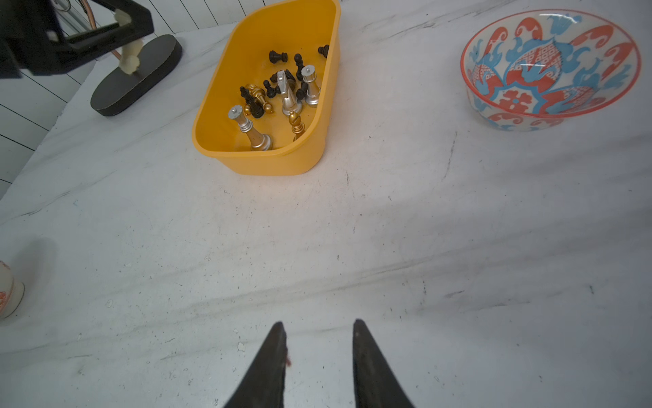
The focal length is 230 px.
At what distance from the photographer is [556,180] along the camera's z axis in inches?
8.32

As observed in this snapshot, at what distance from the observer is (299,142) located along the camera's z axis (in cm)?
22.5

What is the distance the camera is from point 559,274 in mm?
186

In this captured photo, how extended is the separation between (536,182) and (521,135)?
0.164ft

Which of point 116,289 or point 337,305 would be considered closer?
point 337,305

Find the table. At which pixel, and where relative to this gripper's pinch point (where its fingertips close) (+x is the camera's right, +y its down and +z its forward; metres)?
(352, 230), offset (0.038, -0.024, 0.150)

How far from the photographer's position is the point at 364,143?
282 millimetres

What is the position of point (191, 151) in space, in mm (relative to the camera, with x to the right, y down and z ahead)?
(-200, -77, 365)

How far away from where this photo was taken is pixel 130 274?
30.3 centimetres

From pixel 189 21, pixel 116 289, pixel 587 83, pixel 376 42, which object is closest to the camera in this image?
pixel 587 83

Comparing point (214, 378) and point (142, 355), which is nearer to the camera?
point (214, 378)

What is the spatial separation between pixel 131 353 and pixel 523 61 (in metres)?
0.52

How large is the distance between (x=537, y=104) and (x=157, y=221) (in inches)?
18.72

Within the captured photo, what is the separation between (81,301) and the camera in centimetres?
30.8

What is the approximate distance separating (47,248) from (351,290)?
495 mm

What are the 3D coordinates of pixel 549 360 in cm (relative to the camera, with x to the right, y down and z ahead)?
(17.2, 10.8, 16.8)

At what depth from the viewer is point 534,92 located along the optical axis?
0.23 meters

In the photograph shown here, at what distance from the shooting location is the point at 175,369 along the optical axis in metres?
0.24
